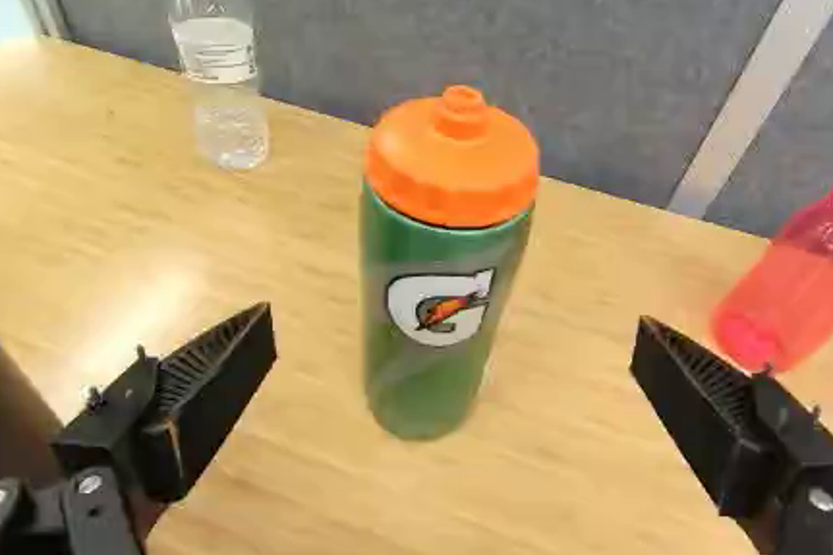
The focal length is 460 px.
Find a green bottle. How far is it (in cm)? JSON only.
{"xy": [449, 188], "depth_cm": 16.2}
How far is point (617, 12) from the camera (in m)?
0.427
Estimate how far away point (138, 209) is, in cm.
41.2
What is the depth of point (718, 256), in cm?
45.5
